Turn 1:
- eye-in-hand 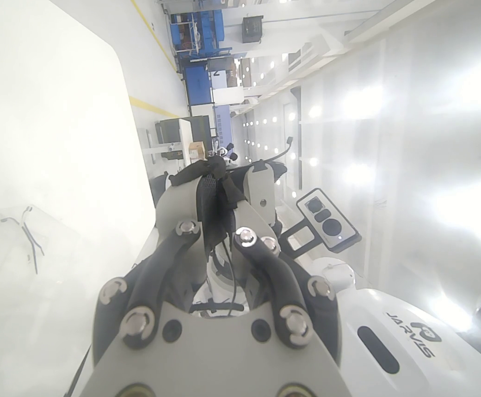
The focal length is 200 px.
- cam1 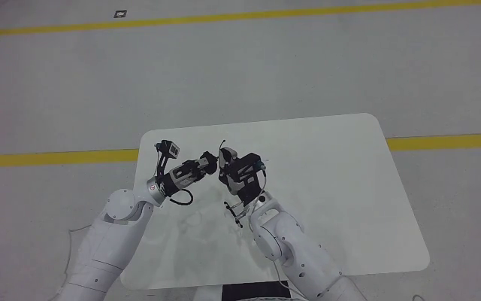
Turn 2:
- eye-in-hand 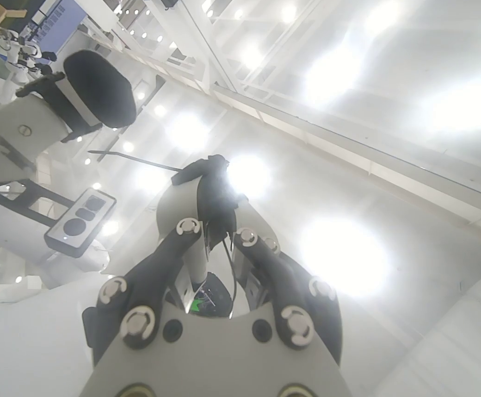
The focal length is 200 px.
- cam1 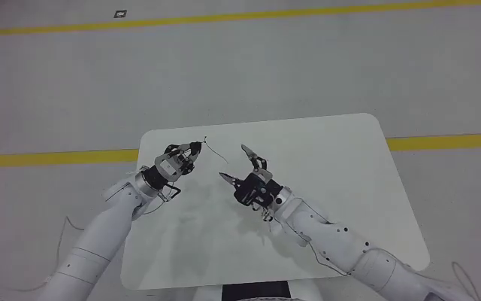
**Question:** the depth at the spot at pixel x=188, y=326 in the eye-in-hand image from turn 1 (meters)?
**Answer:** Approximately 0.06 meters.

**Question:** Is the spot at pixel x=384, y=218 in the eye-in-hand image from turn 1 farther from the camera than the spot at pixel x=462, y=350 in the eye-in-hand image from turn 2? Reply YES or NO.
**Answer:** YES.

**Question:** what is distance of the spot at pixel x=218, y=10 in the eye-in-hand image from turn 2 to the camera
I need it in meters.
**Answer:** Approximately 5.13 meters.

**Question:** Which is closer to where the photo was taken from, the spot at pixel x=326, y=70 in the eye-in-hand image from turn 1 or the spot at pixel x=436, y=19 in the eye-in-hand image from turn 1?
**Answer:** The spot at pixel x=436, y=19 in the eye-in-hand image from turn 1.

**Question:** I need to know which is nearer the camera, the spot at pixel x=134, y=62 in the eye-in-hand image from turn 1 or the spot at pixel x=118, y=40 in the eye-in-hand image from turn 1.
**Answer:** The spot at pixel x=118, y=40 in the eye-in-hand image from turn 1.

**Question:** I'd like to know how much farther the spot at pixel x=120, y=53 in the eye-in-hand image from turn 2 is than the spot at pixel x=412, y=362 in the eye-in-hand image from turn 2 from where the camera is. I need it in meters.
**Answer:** Approximately 3.15 meters.

